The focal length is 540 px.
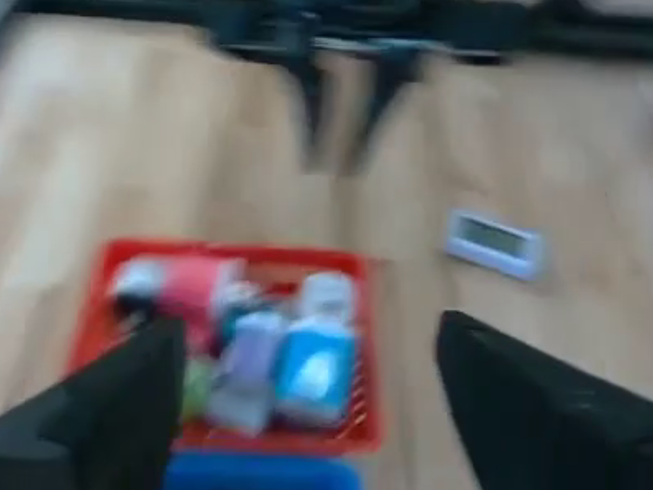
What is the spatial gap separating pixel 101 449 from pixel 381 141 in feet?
1.355

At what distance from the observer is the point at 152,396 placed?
0.261 ft

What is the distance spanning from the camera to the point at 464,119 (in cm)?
48.3

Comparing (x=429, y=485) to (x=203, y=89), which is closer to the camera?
(x=429, y=485)

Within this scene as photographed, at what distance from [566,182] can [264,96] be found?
0.260 metres

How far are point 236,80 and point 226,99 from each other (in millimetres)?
29

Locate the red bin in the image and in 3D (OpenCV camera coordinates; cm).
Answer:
(228, 259), at (-5.6, 0.8, 30.0)

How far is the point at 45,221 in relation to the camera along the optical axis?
35.8cm

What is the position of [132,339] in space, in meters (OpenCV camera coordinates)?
(-0.033, 0.016, 0.088)

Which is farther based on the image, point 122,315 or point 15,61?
point 15,61

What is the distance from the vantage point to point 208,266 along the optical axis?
0.941ft

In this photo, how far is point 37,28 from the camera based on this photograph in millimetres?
489

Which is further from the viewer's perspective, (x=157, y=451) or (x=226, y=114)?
(x=226, y=114)

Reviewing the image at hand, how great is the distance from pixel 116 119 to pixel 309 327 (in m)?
0.278

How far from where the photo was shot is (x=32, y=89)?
0.437m

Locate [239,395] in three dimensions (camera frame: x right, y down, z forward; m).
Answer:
(-0.044, 0.075, 0.263)

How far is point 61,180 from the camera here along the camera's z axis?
38.3cm

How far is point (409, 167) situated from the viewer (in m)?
0.439
